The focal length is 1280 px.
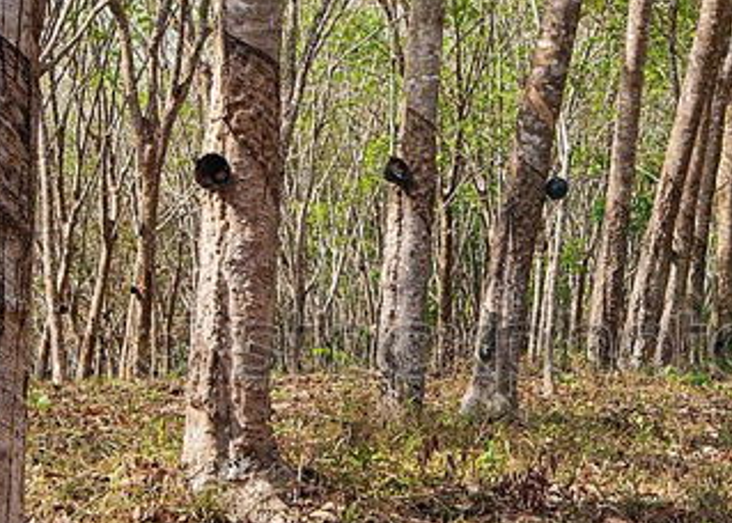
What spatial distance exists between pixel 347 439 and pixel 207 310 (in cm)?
190

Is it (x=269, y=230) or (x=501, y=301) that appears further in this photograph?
(x=501, y=301)

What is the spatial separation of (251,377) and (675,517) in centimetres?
274

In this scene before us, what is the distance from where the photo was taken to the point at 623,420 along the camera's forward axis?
1108 centimetres

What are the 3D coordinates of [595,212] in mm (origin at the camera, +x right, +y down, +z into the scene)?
(6539, -1408, 36363)

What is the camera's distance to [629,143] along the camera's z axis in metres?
15.7

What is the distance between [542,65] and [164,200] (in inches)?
958

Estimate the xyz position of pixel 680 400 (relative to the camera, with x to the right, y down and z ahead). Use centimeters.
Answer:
(335, 148, 1343)

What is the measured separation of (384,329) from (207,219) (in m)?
2.95

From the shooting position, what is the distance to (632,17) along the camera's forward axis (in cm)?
1576

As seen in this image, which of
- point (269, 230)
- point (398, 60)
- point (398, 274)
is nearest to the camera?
point (269, 230)

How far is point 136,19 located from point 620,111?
1044 cm

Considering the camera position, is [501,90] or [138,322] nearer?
[138,322]

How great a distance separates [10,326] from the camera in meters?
4.50

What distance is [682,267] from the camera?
61.1 ft

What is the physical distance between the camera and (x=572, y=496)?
808 cm

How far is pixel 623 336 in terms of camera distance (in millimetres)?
18007

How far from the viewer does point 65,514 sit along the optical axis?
7443 mm

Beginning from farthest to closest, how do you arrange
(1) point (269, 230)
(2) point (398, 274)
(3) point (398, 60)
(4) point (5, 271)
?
(3) point (398, 60) → (2) point (398, 274) → (1) point (269, 230) → (4) point (5, 271)

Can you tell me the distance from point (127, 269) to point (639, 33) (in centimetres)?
2350

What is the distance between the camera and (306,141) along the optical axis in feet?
106

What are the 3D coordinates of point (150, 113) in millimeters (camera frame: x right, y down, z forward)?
(-2713, -1860, 16779)

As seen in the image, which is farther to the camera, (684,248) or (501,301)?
(684,248)
